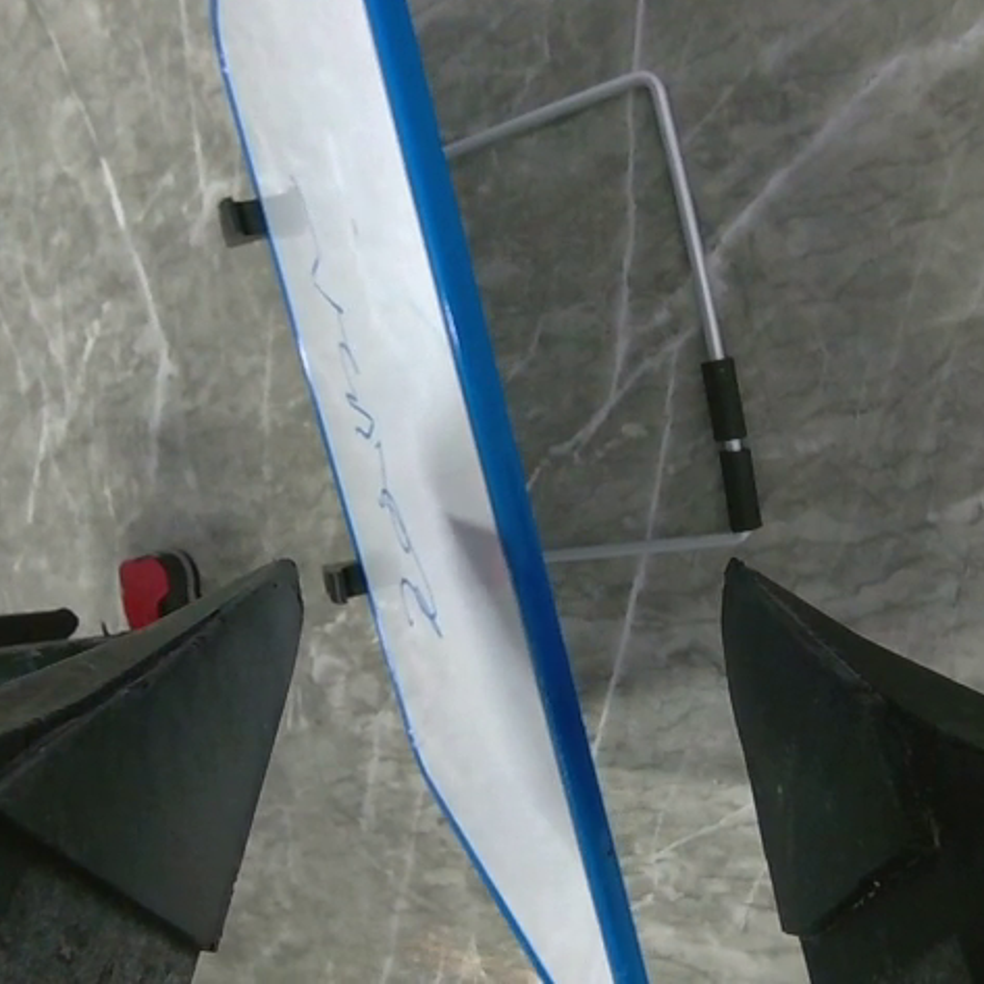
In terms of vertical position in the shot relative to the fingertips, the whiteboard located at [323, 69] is further up.
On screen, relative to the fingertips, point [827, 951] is lower.
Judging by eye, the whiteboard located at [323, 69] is 15.5 centimetres from the camera.
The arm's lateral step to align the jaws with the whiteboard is 3.6 centimetres left.
